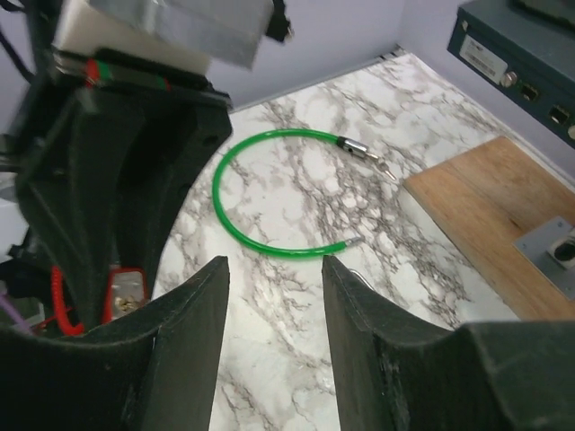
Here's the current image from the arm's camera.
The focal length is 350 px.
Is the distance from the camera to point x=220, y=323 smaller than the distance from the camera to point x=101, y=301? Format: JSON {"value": true}
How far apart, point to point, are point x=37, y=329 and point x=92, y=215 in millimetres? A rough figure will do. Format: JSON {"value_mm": 435}
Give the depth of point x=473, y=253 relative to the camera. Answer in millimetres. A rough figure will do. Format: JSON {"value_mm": 504}
